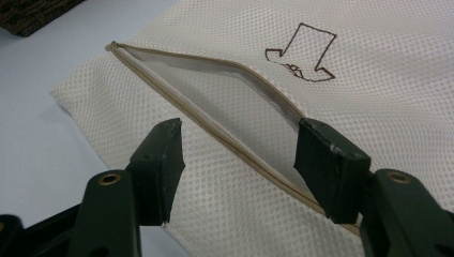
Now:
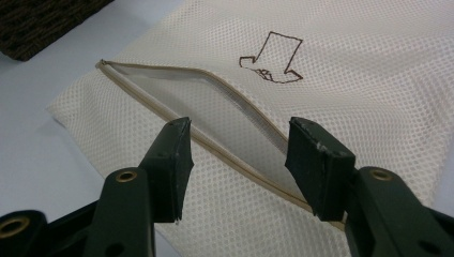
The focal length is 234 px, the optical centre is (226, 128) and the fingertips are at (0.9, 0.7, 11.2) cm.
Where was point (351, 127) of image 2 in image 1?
[390, 135]
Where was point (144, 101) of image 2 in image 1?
[162, 91]
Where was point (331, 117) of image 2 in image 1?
[367, 120]
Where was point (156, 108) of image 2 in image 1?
[176, 100]
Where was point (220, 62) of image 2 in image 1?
[244, 53]
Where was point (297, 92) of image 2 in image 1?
[329, 93]
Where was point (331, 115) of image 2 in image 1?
[367, 118]
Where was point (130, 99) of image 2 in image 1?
[146, 87]
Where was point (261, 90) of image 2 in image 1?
[291, 87]
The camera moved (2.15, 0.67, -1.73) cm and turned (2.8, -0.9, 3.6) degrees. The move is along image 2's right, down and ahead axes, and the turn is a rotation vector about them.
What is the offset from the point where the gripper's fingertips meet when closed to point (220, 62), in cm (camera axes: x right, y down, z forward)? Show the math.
Same point in image 1: (244, 53)
Lens distortion: small
Without the rotation = (244, 53) rotated by (-2.8, 0.9, -3.6) degrees = (243, 64)
Parallax in x = 243 - 220 = 23 px
Pixels from centre = 243 - 226 = 17 px
Depth = (focal length * move right - pixels from centre * move ahead) / parallax = (234 * 2.15 - 17 * (-1.73)) / 23 = (503.1 - (-29.41)) / 23 = 532.51 / 23 = 23.2 cm
Right of the camera = (x - centre x) * depth / focal length = (220 - 226) * 23.2 / 234 = -0.6 cm
Down from the camera = (y - centre y) * depth / focal length = (62 - 128) * 23.2 / 234 = -6.5 cm
From the fingertips = (right, down, depth) - fingertips = (-0.6, -6.5, 23.2) - (0.9, 0.7, 11.2) = (-1.5, -7.2, 12.0) cm
If I closed now, would that point be between the fingertips? no
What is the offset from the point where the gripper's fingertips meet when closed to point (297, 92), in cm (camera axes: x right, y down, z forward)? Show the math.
Same point in image 1: (329, 93)
Lens distortion: small
Without the rotation = (329, 93) rotated by (-2.8, 0.9, -3.6) degrees = (331, 98)
Parallax in x = 331 - 297 = 34 px
Pixels from centre = 331 - 226 = 105 px
Depth = (focal length * move right - pixels from centre * move ahead) / parallax = (234 * 2.15 - 105 * (-1.73)) / 34 = (503.1 - (-181.65)) / 34 = 684.75 / 34 = 20.1 cm
Right of the camera = (x - centre x) * depth / focal length = (297 - 226) * 20.1 / 234 = 6.1 cm
Down from the camera = (y - centre y) * depth / focal length = (92 - 128) * 20.1 / 234 = -3.1 cm
From the fingertips = (right, down, depth) - fingertips = (6.1, -3.1, 20.1) - (0.9, 0.7, 11.2) = (5.2, -3.8, 8.9) cm
If I closed now, would that point be between the fingertips? no
